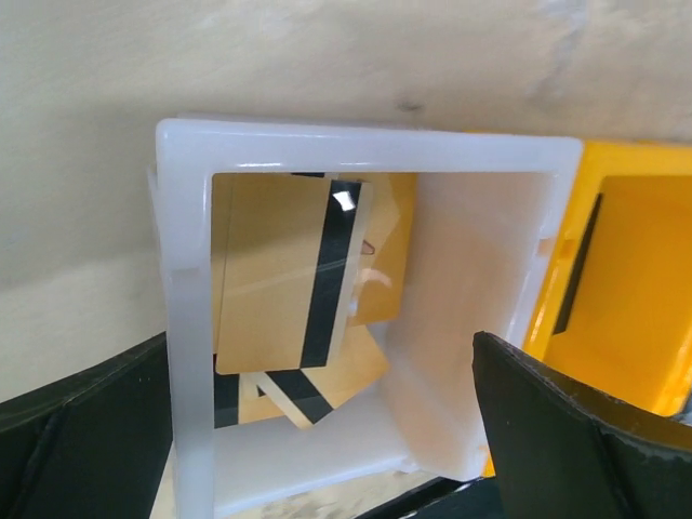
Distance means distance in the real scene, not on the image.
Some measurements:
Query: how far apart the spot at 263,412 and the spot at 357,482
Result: Measured in 3D, the distance from the spot at 263,412 to the spot at 357,482 is 127 mm.
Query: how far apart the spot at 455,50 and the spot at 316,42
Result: Measured in 3D, the distance from the spot at 455,50 to the spot at 316,42 is 62 mm.
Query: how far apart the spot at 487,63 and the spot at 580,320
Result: Measured in 3D, the distance from the spot at 487,63 to the spot at 580,320 is 164 mm.
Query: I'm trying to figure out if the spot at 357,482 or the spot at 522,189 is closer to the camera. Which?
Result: Comparing the spot at 357,482 with the spot at 522,189, the nearer to the camera is the spot at 522,189.
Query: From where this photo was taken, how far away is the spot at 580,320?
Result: The camera sees the spot at 580,320 at a depth of 277 mm.
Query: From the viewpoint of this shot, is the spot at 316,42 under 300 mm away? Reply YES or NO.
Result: YES
